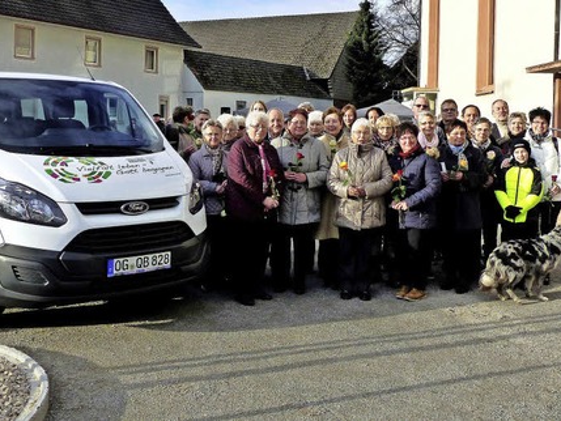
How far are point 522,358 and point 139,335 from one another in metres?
2.94

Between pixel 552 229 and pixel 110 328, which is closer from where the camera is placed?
pixel 110 328

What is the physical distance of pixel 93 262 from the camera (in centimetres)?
529

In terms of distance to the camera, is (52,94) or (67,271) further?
(52,94)

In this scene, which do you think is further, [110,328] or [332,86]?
[332,86]

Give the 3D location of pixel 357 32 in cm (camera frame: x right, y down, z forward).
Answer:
(575, -1331, 5337)

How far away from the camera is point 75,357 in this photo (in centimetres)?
512

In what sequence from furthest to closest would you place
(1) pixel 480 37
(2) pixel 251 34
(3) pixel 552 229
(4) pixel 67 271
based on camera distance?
(2) pixel 251 34 → (1) pixel 480 37 → (3) pixel 552 229 → (4) pixel 67 271

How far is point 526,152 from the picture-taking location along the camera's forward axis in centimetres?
726

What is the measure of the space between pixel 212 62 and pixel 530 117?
111 ft

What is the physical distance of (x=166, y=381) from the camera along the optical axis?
471cm

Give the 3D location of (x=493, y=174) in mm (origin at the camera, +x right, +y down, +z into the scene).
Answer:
(2225, -375, 7462)

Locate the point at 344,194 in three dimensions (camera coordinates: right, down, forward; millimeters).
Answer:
(606, -155, 6766)

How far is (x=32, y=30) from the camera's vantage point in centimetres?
2997

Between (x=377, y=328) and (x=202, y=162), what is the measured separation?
2274 millimetres

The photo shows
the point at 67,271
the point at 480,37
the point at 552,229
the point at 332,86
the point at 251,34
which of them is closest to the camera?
the point at 67,271

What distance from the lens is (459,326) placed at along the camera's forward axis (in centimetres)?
613

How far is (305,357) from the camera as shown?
17.2 ft

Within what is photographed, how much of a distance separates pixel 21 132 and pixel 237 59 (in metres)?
38.0

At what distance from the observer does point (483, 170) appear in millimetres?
7159

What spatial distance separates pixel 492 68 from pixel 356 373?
21614mm

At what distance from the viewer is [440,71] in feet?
93.0

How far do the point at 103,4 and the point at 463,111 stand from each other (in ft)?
93.7
